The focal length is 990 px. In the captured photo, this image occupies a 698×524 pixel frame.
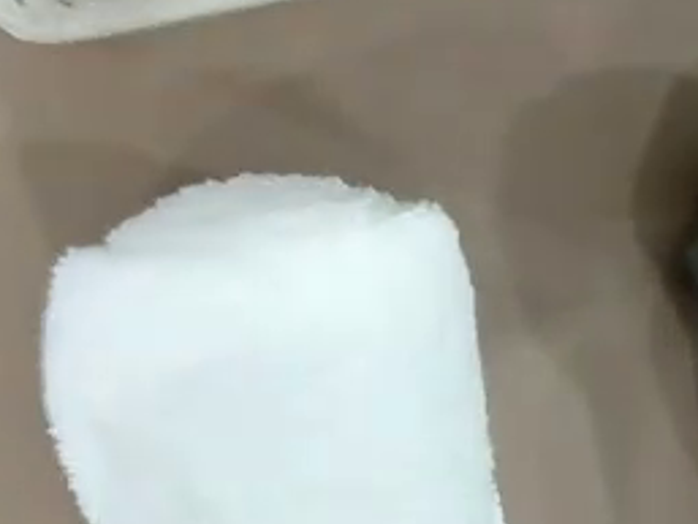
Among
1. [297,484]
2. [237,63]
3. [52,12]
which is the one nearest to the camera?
[297,484]

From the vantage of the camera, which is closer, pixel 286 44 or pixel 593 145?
pixel 286 44

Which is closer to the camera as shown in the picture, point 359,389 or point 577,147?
point 359,389

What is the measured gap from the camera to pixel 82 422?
0.532ft

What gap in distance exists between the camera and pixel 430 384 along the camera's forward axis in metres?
0.168

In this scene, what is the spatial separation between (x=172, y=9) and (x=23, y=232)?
0.059m

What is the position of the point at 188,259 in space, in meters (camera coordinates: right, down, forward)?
(-0.026, -0.001, 0.159)

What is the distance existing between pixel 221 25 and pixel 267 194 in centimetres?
6.6

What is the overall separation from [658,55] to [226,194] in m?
0.144

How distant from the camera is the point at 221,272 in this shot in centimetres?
15.8

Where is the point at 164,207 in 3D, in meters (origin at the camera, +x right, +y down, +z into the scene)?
(-0.033, -0.010, 0.175)

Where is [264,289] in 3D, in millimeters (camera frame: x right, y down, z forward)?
(-14, 4, 158)

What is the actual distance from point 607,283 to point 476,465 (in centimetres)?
9.8

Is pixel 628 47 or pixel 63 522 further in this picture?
pixel 628 47

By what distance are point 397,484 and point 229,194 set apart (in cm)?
5.9

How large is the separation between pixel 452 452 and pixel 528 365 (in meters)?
0.085

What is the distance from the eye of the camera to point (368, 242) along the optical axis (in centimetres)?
16.4

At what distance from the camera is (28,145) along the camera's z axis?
0.683 ft

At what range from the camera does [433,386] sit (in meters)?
0.168

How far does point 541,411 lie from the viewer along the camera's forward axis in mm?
252

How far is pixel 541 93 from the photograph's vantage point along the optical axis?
24.9 cm

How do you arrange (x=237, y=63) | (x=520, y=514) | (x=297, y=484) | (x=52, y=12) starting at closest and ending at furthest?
(x=297, y=484) → (x=52, y=12) → (x=237, y=63) → (x=520, y=514)

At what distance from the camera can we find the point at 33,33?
0.668 ft
